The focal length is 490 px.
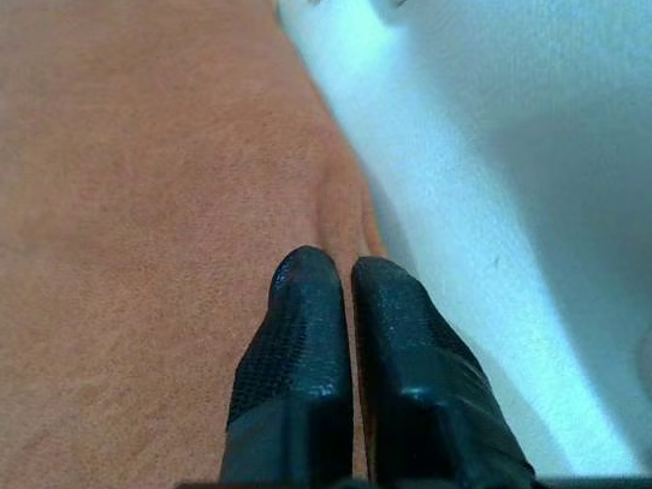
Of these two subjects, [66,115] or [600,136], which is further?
[66,115]

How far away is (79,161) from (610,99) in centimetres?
14.3

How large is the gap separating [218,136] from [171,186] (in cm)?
2.0

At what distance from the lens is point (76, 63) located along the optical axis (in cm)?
17.3

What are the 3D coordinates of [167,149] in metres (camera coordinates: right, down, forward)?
(-0.047, -0.028, 0.142)

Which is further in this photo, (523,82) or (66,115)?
(66,115)

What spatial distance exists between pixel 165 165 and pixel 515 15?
10.2 cm

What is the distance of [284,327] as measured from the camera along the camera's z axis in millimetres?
70

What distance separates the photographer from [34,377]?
118 mm

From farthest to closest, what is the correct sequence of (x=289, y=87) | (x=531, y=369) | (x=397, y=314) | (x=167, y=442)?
(x=289, y=87), (x=531, y=369), (x=167, y=442), (x=397, y=314)

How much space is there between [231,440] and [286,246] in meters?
0.061

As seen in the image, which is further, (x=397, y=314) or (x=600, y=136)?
(x=600, y=136)

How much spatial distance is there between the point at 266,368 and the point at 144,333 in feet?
0.207

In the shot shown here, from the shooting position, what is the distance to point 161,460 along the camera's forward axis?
0.330 ft

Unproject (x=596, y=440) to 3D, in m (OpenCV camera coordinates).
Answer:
(0.060, 0.044, 0.111)

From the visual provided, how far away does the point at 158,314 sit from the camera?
0.386ft

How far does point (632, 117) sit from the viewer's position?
9.7cm

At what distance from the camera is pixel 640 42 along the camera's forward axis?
9.5cm

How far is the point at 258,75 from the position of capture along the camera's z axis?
0.157 m

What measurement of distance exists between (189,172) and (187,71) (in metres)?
0.044

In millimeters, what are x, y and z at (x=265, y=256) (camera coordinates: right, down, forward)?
(-14, 3, 116)

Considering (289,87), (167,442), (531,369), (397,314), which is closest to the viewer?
(397,314)

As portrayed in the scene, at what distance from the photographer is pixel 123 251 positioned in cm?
12.9
